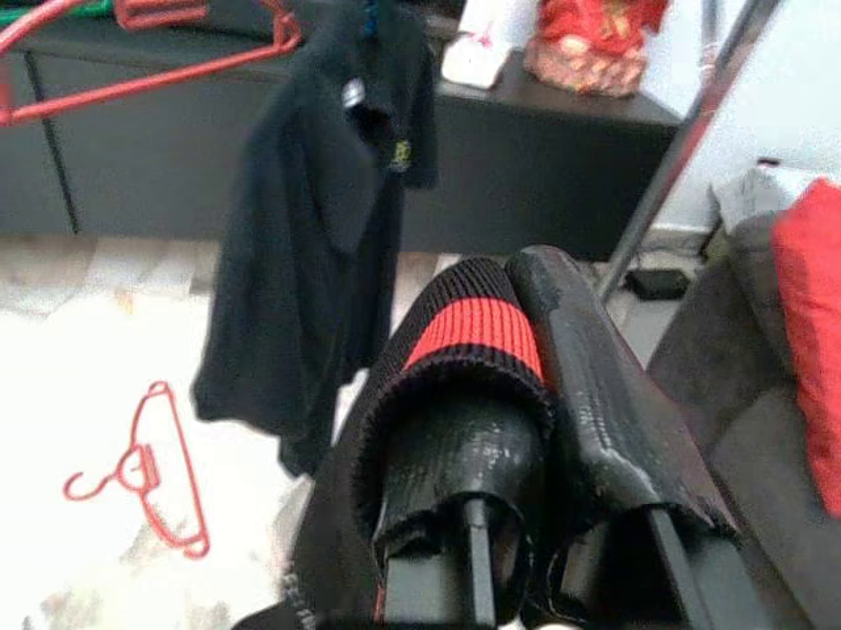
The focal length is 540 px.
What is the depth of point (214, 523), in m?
0.800
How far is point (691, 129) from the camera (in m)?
0.613
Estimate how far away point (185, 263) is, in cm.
123.6
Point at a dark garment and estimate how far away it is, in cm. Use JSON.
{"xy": [305, 281], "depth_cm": 48.0}
